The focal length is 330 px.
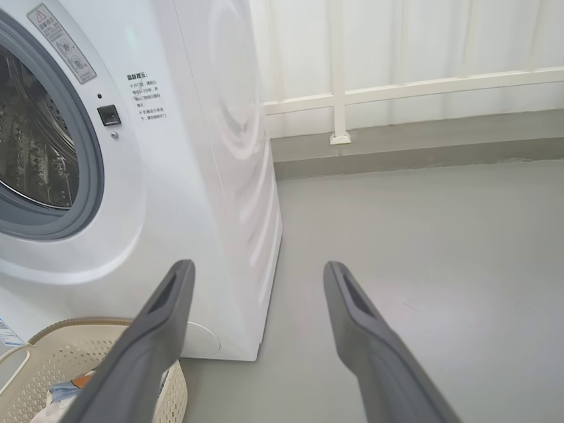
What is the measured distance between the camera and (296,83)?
1.244 metres

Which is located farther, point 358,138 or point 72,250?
point 358,138

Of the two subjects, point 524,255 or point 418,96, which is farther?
point 418,96

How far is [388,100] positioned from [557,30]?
505 millimetres

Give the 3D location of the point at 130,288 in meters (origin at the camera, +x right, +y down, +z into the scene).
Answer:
(-0.241, 0.121, 0.485)

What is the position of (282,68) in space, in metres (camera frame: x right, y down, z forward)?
(-0.006, -0.510, 1.224)

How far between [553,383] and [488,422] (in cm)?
13.0

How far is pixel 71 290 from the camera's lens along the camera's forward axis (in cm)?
50.6

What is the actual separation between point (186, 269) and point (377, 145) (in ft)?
3.906

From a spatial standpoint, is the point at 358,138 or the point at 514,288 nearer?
the point at 514,288

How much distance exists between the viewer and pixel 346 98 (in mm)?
1207

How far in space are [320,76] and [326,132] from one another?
21.3 cm

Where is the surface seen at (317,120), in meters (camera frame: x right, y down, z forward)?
(0.131, -0.350, 1.331)

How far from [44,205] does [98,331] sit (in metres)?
0.246

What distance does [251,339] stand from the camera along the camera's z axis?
0.531 meters

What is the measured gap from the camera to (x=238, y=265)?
48.7 cm

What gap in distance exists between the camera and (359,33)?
1.142m

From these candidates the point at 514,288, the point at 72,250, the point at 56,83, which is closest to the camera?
the point at 56,83

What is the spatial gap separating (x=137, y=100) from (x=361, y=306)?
32.9 cm

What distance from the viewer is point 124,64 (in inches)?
12.48

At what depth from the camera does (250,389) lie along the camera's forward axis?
538 millimetres

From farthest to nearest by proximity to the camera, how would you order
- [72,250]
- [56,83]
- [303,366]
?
[303,366] → [72,250] → [56,83]

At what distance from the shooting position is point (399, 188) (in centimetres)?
106.4
